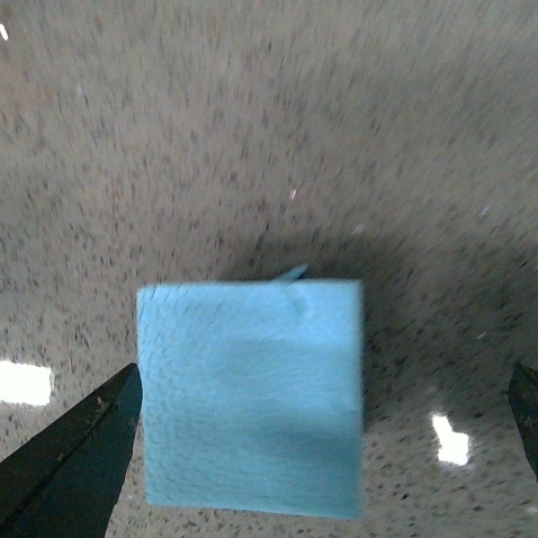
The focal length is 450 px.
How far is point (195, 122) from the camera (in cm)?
18.6
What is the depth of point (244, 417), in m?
0.11
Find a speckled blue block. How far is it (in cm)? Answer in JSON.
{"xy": [250, 366], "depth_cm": 11.1}
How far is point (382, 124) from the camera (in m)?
0.17
